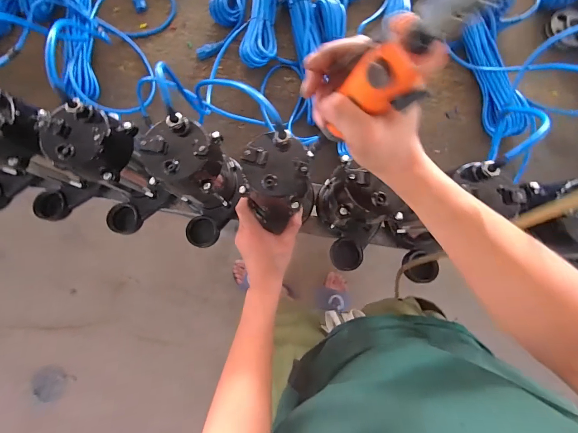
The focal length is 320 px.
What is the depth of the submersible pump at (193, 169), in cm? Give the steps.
Endpoints: (148, 129), (218, 238)
Real span ≈ 19.6 cm
Span in the image = sqrt((218 - 148)^2 + (238 - 129)^2) = 130 px
Distance = focal length * real span / span in the image = 320 * 19.6 / 130 = 48.2 cm
